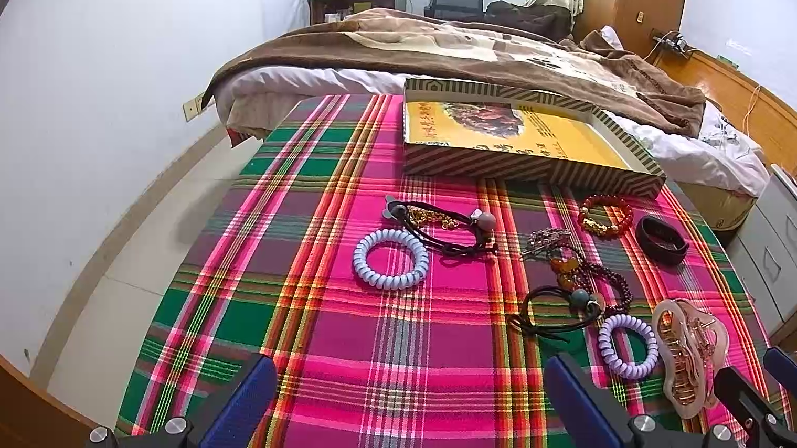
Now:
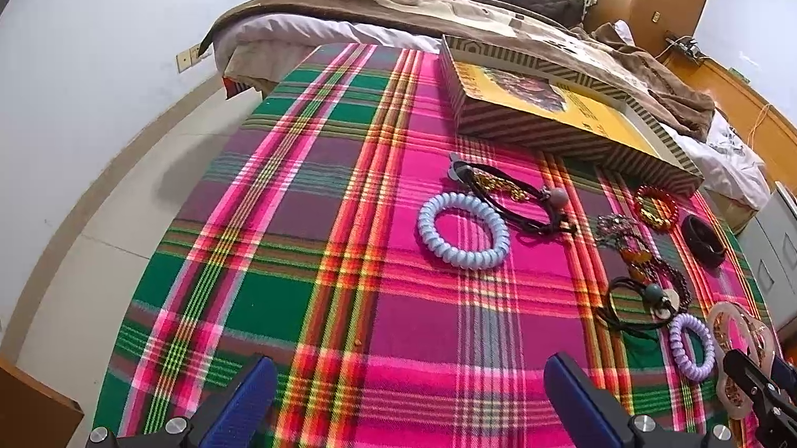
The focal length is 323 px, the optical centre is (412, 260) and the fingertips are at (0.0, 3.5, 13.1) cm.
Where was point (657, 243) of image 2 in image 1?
[600, 249]
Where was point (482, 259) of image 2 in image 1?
[399, 282]
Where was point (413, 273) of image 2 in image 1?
[347, 295]
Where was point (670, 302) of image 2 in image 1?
[597, 305]
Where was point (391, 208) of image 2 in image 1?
[337, 246]
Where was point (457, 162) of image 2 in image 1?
[392, 203]
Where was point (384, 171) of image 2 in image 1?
[335, 216]
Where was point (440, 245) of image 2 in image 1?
[366, 273]
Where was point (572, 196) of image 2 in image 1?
[506, 217]
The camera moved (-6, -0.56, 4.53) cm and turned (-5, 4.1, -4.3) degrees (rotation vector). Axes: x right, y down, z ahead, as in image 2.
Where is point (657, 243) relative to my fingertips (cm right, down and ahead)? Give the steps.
Same point in image 1: (600, 249)
Lens distortion: too large to triangulate
Depth by eye ≈ 21.8 cm
Right of the camera ≈ 21.0 cm
Down from the camera ≈ -1.5 cm
Offset = (right, down, depth) − fingertips = (21.0, -1.5, 21.8) − (0.0, 3.5, 13.1) = (21.0, -5.0, 8.7) cm
Is that point where the fingertips would close? no
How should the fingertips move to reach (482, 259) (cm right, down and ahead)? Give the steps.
Same point in image 1: (399, 282)
Lens distortion: small
Corrected for the turn = (399, 282) rotated by (5, -4.1, 4.3) degrees = (375, 252)
Parallax in x = 375 − 482 = -107 px
Pixels from centre = 375 − 412 = -37 px
Depth = (focal length × move right − pixels from centre × move ahead) ÷ parallax = (323 × (-6) − (-37) × 4.53) ÷ (-107) = (-1938 − (-167.61)) ÷ (-107) = -1770.39 ÷ (-107) = 16.5 cm
Right of the camera = (x − centre x) × depth ÷ focal length = (482 − 412) × 16.5 ÷ 323 = 3.6 cm
Down from the camera = (y − centre y) × depth ÷ focal length = (259 − 260) × 16.5 ÷ 323 = -0.1 cm
Offset = (right, down, depth) − fingertips = (3.6, -0.1, 16.5) − (0.0, 3.5, 13.1) = (3.6, -3.6, 3.4) cm
Is that point where the fingertips would close? no
